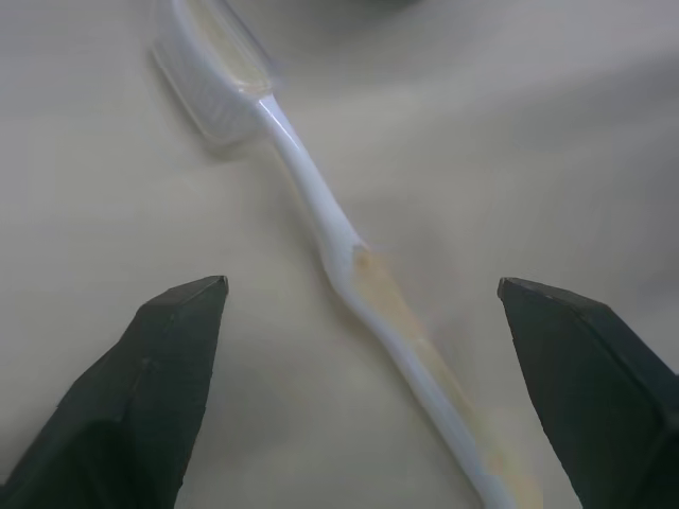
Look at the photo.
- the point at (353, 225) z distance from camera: 0.12 m.
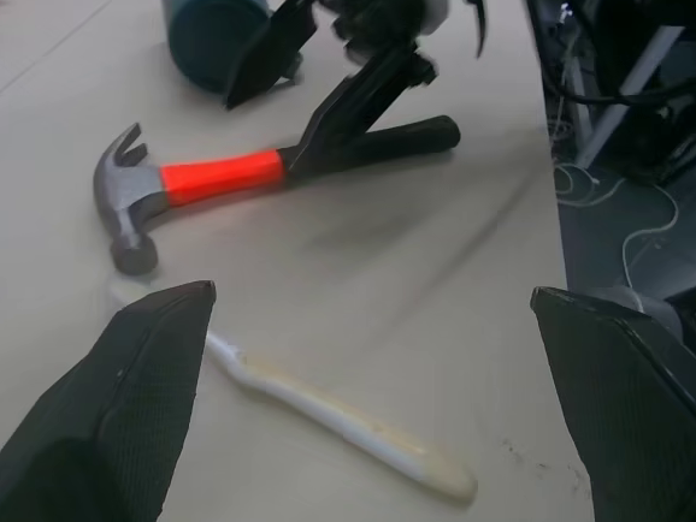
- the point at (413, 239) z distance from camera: 0.29 m.
